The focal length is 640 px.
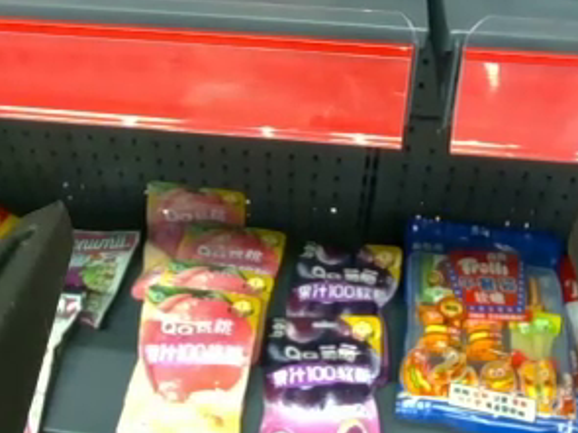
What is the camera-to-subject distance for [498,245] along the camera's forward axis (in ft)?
2.207

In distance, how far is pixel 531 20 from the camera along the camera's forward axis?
9.60 inches

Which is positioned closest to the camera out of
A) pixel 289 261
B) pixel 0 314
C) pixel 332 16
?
pixel 0 314

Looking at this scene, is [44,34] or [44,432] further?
[44,432]

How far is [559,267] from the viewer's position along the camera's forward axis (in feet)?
2.172

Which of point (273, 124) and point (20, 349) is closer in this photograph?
point (20, 349)

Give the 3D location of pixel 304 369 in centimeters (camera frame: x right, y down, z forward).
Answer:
(1.4, 14.4, 58.7)

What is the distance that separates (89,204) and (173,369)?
266 mm

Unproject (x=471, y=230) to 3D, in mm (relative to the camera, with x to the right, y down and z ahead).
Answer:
(195, 16, 686)

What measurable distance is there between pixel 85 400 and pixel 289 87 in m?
0.442

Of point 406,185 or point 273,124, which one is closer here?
point 273,124

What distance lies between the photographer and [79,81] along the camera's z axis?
259 mm

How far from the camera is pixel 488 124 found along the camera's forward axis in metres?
0.246

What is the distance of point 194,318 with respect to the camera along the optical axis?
23.56 inches

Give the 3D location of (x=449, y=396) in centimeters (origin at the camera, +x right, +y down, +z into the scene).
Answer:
(14.0, 15.9, 55.1)

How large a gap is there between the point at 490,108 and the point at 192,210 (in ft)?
1.692

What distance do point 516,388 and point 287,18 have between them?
436 mm

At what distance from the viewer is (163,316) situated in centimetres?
60.0

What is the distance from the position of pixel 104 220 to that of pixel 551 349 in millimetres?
512

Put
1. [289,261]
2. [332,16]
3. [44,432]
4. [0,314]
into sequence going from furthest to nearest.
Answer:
[289,261], [44,432], [332,16], [0,314]

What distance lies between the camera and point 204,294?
2.030ft

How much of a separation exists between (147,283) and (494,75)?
47.6cm

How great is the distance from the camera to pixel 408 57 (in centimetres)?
24.3
